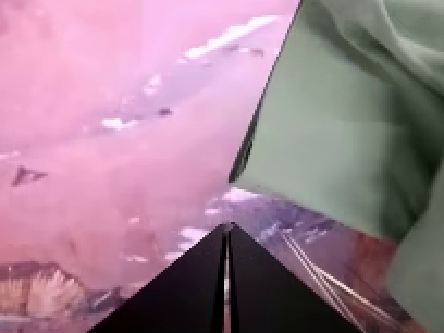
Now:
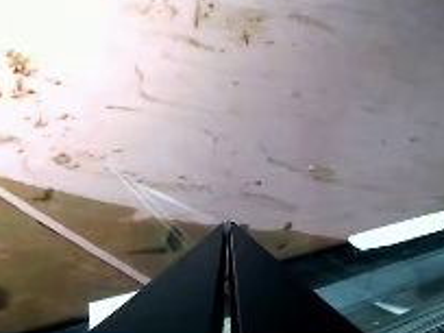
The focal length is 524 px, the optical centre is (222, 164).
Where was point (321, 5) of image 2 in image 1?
out of view
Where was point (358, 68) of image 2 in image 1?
out of view
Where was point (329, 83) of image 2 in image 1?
out of view
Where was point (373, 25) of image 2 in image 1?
out of view
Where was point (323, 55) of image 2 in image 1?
out of view
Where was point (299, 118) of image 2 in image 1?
out of view
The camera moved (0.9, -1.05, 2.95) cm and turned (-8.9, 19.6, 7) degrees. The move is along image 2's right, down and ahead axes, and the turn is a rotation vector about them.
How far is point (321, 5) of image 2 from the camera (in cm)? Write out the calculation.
Match in image 1: out of view, so can't triangulate
Depth ~ 36.9 cm
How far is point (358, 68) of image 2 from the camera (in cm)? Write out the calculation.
Match in image 1: out of view, so can't triangulate
Depth ~ 40.8 cm
